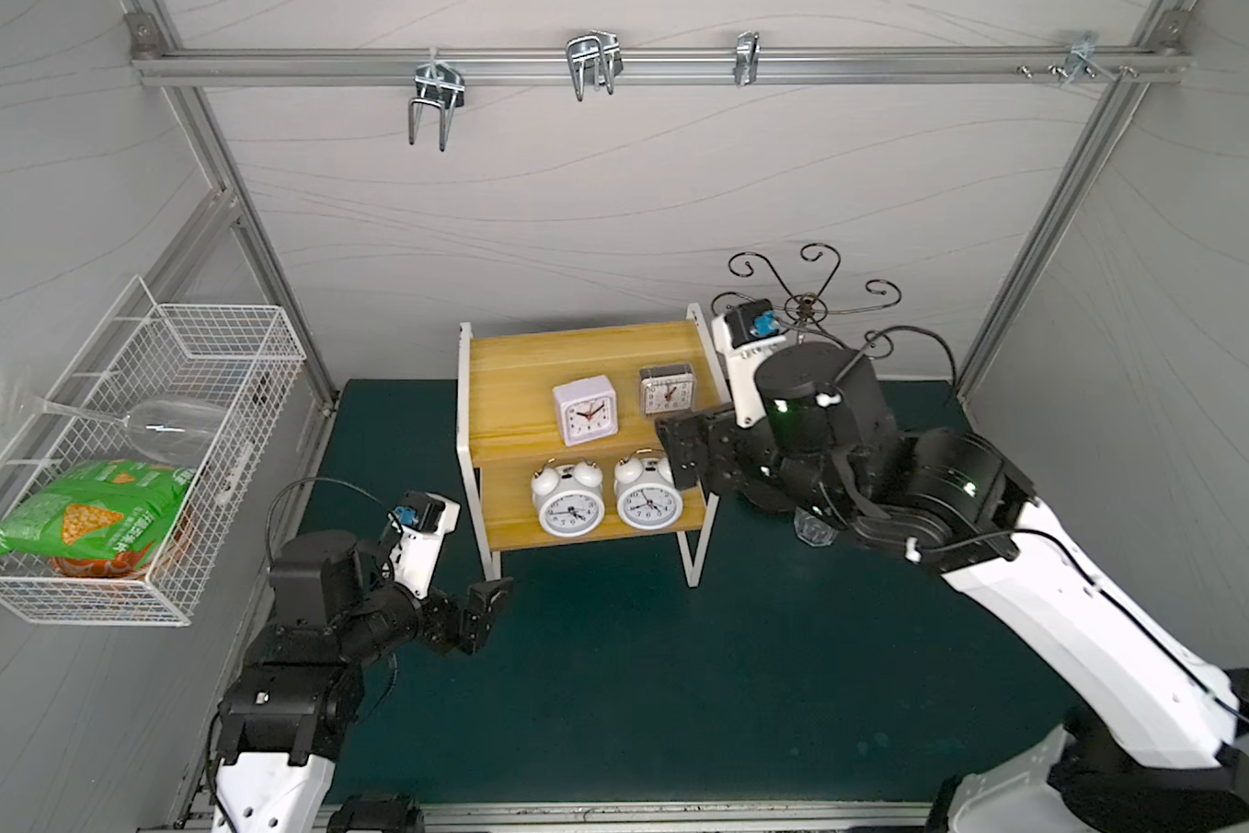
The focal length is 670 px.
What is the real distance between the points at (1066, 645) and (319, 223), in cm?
103.6
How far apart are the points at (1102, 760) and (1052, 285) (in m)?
0.816
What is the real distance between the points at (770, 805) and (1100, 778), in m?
0.442
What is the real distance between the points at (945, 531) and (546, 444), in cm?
43.2
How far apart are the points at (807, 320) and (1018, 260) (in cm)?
44.1
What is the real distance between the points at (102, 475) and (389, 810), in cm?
40.8
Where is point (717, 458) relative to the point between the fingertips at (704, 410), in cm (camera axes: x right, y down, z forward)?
-0.2, 4.4, -9.6
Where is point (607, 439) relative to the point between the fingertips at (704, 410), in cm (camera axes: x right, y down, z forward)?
-9.3, 2.6, 7.7
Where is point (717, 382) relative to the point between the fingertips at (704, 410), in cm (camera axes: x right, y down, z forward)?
2.9, -3.8, 11.7
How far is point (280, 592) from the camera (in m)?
0.510
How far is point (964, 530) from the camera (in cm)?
38.8
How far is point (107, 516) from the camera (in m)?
0.555
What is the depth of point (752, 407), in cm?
43.7
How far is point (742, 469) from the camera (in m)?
0.547
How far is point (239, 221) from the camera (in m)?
0.958
